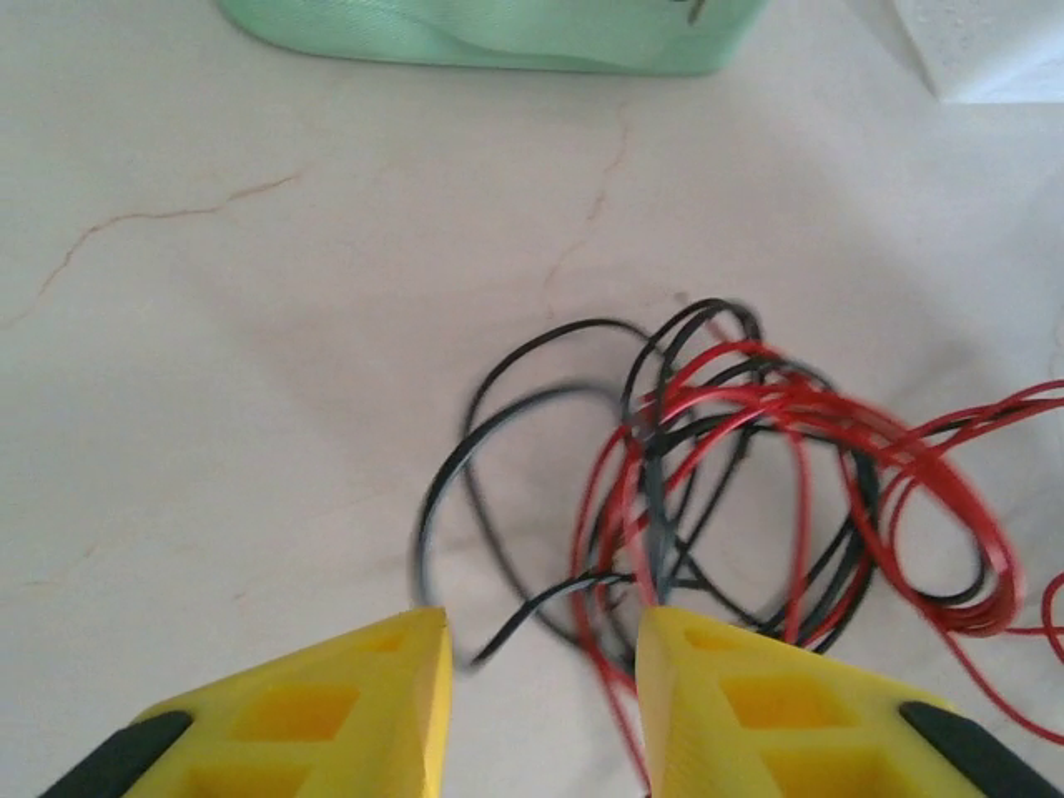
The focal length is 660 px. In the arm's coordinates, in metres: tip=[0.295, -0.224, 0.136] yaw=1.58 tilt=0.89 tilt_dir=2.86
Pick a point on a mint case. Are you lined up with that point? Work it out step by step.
Mint case: pixel (497, 27)
Going straight down, the gripper lands at: (415, 654)
Offset right in the image: about 0.011 m
Offset up in the image: about 0.220 m
Image right, in the arm's axes = (cos(yaw), sin(yaw)) = (cos(1.58), sin(1.58)) = (-0.009, 1.000)
Image up, in the arm's axes = (-sin(yaw), cos(yaw)) = (-1.000, -0.009)
Move = offset right * image right + offset up * image up = 0.011 * (-0.009, 1.000) + 0.220 * (-1.000, -0.009) = (-0.220, 0.009) m
Goal = tip + move = (0.295, -0.224) + (-0.220, 0.009) = (0.075, -0.215) m
Distance to move = sqrt((-0.220)^2 + 0.009^2) = 0.220 m
Lined up (within 0.02 m)? 0.220 >= 0.02, so no
